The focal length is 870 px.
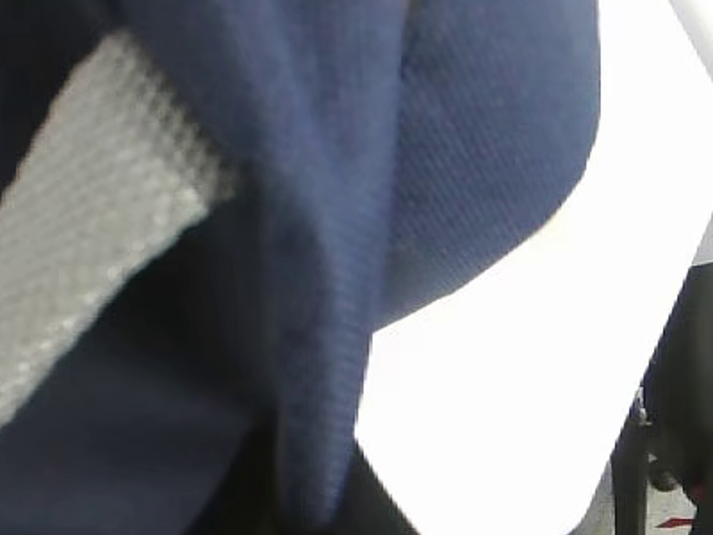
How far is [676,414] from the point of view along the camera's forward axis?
1.134 meters

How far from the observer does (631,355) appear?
1.793 feet

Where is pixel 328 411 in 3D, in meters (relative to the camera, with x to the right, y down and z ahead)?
(-0.003, 0.015, 0.093)

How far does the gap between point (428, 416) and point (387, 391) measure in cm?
2.7

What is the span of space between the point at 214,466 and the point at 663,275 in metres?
0.512

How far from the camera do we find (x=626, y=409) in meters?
0.529

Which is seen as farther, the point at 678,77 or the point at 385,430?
the point at 678,77

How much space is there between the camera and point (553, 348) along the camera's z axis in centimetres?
49.5

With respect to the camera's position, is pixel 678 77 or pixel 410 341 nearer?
pixel 410 341

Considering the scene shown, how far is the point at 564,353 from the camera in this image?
1.646ft

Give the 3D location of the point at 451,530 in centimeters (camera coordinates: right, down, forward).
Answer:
(4.5, 12.4, 41.5)

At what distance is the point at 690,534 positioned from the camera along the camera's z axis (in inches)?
20.88

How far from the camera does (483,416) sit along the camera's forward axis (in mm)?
446

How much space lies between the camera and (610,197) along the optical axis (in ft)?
1.867

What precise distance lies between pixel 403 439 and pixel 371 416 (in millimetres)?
21

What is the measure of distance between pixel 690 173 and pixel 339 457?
60.9 cm

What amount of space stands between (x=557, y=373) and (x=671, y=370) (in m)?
0.702

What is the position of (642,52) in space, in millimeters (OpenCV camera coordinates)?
(199, -150, 641)

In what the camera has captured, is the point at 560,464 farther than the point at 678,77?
No

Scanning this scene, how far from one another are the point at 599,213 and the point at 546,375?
0.125m

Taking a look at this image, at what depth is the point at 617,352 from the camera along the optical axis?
537 mm
